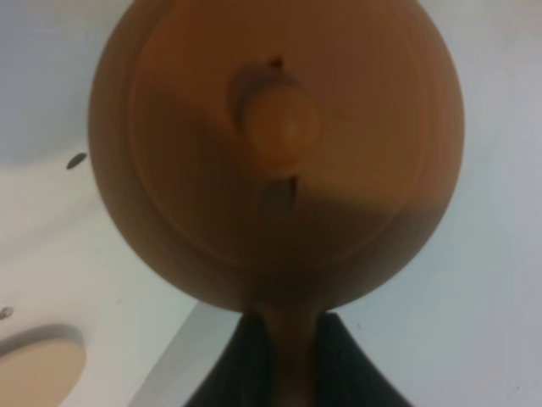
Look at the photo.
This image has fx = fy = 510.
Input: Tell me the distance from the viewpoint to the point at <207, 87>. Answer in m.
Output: 0.126
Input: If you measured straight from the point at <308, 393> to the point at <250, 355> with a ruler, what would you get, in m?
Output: 0.018
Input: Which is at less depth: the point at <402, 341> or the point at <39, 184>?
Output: point at <39, 184>
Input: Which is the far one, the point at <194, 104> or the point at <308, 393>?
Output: point at <194, 104>
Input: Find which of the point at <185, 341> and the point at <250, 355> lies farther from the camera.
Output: point at <185, 341>
